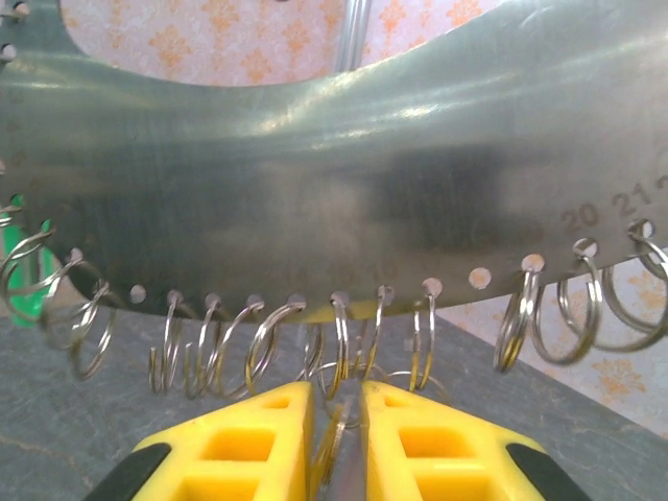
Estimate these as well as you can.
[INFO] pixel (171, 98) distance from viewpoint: 8.8cm
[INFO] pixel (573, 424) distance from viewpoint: 47.0cm
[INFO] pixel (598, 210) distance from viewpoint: 7.5cm
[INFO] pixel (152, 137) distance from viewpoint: 8.9cm
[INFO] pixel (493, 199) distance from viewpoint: 7.8cm
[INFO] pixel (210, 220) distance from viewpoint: 8.9cm
